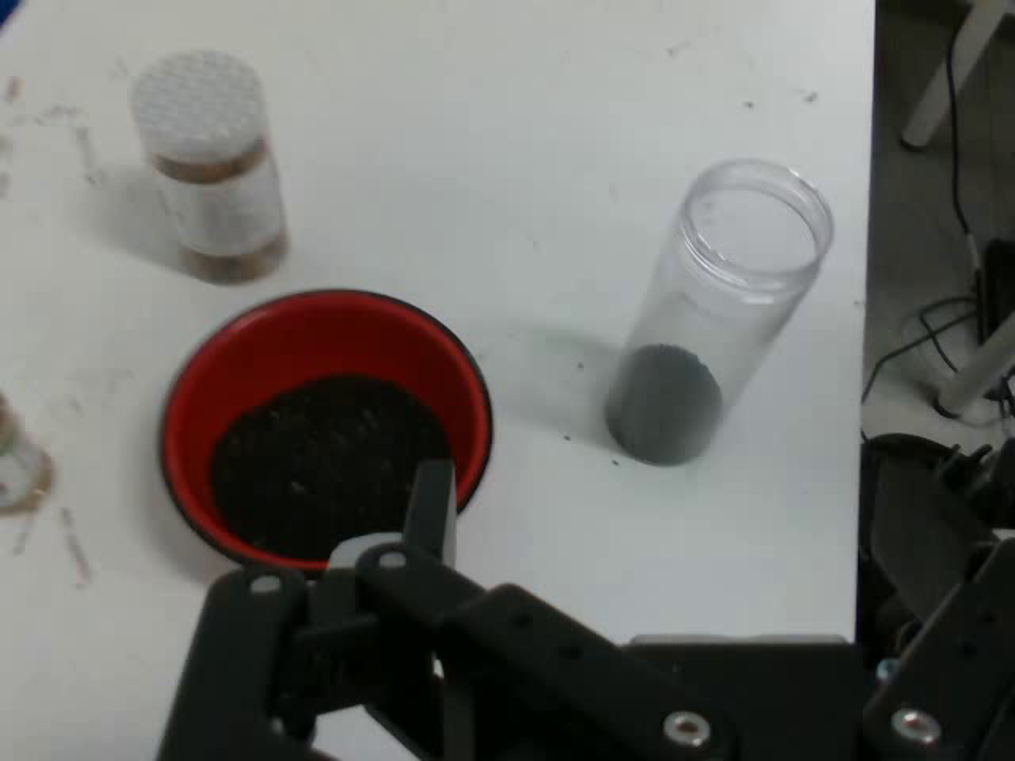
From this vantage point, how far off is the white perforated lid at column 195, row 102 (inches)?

18.9in.

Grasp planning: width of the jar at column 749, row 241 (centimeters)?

5.9cm.

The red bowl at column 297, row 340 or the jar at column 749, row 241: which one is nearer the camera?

The jar.

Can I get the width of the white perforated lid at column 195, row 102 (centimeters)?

6.1cm.

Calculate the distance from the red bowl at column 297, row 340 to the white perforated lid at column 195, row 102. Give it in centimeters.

12.8cm.

